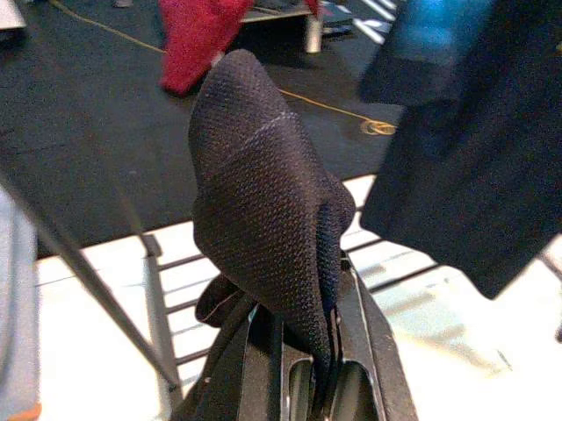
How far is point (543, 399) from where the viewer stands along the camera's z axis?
29.18 inches

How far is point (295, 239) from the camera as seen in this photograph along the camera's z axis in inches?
2.52

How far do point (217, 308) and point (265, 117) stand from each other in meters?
0.07

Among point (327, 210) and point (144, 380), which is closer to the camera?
point (327, 210)

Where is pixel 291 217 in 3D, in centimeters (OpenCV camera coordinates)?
(0.1, 0.2, 6.4)

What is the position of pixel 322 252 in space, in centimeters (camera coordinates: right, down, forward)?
(0.7, 0.9, 6.9)

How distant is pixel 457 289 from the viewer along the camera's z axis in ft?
2.92

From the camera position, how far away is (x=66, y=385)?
2.265 ft

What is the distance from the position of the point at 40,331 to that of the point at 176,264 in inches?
12.31

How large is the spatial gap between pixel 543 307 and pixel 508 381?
23.4 cm

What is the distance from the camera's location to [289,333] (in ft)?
0.23

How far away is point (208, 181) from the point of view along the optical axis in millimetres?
75

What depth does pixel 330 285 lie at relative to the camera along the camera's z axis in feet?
0.23

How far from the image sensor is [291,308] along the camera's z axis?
6.6 centimetres

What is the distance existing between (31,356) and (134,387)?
0.20 m

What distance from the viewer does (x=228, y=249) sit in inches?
2.79

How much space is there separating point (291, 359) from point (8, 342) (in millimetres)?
655

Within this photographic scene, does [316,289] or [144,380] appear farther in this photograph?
[144,380]

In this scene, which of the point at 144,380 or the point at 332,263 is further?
the point at 144,380

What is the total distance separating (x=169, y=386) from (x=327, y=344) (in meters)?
0.64

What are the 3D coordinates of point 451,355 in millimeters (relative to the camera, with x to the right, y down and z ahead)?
(375, 336, 788)
